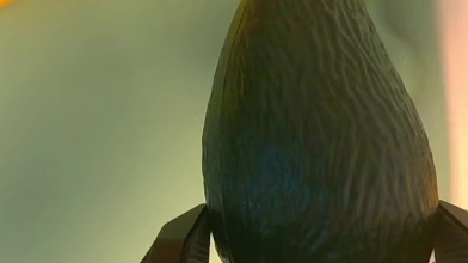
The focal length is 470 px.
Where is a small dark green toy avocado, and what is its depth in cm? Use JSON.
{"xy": [320, 175], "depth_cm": 10.1}
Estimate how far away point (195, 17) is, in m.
0.17
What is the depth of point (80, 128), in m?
0.17
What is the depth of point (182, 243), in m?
0.11
